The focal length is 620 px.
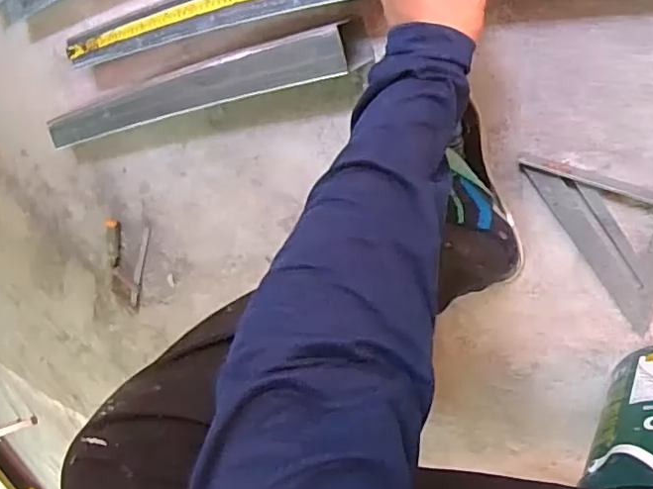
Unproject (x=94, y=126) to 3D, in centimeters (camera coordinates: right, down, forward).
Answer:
(-35.5, -15.9, 84.9)

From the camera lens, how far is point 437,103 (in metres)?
0.40

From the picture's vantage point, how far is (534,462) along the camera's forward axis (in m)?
0.81

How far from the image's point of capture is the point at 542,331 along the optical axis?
2.215 feet

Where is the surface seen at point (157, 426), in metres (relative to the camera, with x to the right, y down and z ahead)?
(-0.139, 0.135, 0.447)

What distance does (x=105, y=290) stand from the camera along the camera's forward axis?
1.20 m

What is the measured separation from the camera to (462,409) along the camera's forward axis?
807mm

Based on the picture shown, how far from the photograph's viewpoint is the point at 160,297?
3.577ft

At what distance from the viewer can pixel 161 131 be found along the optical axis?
835 millimetres

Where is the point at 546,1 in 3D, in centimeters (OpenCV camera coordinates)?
(17.9, -21.2, 47.4)

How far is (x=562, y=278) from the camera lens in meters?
0.62

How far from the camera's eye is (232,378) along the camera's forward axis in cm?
31.7
